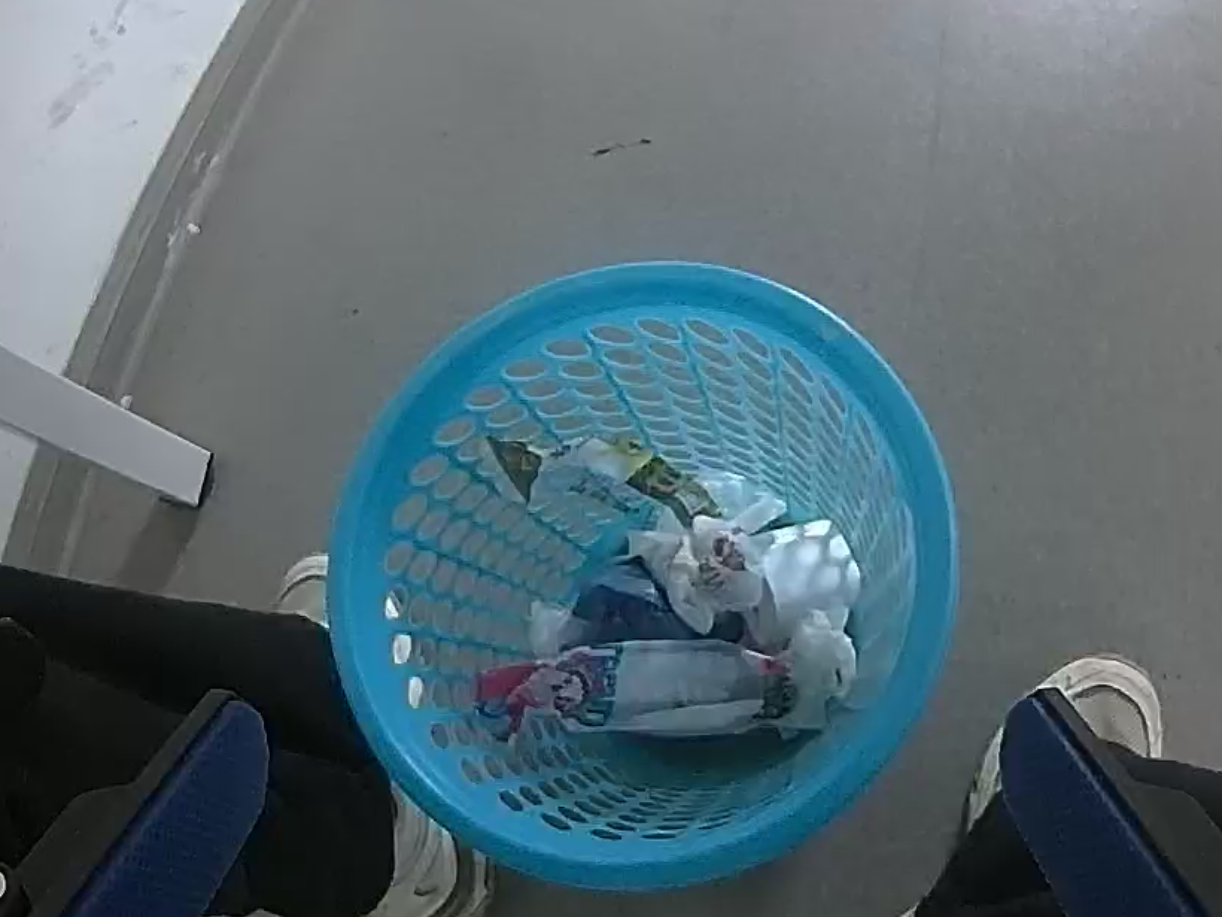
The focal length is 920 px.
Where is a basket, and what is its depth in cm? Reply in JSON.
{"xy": [726, 370], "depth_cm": 46.6}
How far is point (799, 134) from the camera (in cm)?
72.2
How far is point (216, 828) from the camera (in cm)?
9.5
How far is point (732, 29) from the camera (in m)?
0.777
